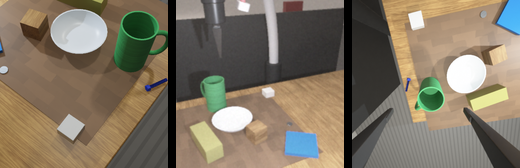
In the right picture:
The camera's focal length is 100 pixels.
The mug within 0.4 m of the fingers' ends?
(1) Yes
(2) No
=> (1)
Distance of the block at [416, 20] from the gripper fingertips?
(1) 0.260 m
(2) 0.447 m
(3) 0.767 m
(4) 1.317 m
=> (1)
How far forward along the gripper's pointing direction does the tile at [516, 15] sit relative to the gripper's fingertips?
(1) 0.137 m
(2) 0.205 m
=> (2)
how much to nudge the hand left or right for the tile at [516, 15]
(1) right by 0.266 m
(2) left by 0.266 m
=> (1)
Where do I need to move, side to side and up and down, to be pointing at the coin?
(1) right by 0.169 m / down by 0.195 m
(2) left by 0.169 m / down by 0.195 m
(3) right by 0.169 m / up by 0.195 m
(4) left by 0.169 m / up by 0.195 m
=> (3)
